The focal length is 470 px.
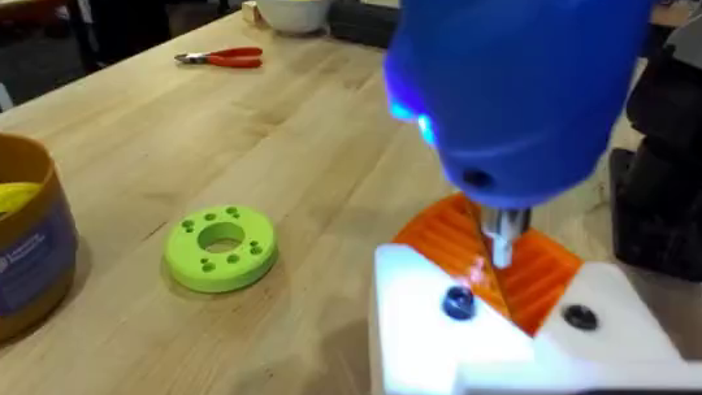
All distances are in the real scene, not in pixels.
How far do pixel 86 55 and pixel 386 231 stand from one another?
234.5 centimetres

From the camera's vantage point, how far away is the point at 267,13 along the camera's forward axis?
0.814 meters

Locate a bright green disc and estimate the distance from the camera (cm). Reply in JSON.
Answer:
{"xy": [221, 244], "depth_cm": 40.2}

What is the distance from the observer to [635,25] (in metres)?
0.077

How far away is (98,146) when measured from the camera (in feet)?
1.725

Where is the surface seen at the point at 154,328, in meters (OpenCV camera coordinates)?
(-0.139, 0.092, 0.337)

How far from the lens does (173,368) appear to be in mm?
313

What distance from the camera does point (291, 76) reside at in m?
0.705

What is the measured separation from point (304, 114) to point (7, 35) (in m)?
3.522

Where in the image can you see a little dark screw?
[456, 303]

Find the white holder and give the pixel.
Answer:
(499, 341)

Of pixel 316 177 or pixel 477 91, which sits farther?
pixel 316 177

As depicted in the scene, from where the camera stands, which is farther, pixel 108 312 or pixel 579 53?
pixel 108 312

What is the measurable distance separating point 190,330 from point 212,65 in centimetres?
49.9

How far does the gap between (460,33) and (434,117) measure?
0.018 m

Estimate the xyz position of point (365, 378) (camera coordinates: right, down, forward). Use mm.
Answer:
(10, 119, 313)

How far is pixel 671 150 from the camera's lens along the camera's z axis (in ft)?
1.308

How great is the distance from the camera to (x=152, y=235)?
1.354 ft

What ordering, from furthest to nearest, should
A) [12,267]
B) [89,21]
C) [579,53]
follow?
[89,21] > [12,267] > [579,53]

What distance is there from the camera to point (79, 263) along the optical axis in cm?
38.4
